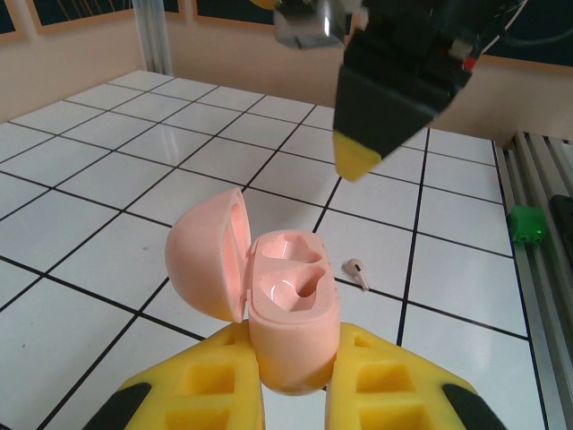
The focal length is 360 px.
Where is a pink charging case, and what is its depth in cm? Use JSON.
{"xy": [279, 275], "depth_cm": 8.6}
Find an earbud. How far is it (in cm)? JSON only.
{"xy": [353, 266], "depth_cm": 32.9}
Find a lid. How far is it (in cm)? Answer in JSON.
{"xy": [208, 245], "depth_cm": 7.0}
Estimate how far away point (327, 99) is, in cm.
69.7
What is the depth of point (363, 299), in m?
0.306
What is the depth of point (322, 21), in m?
0.219
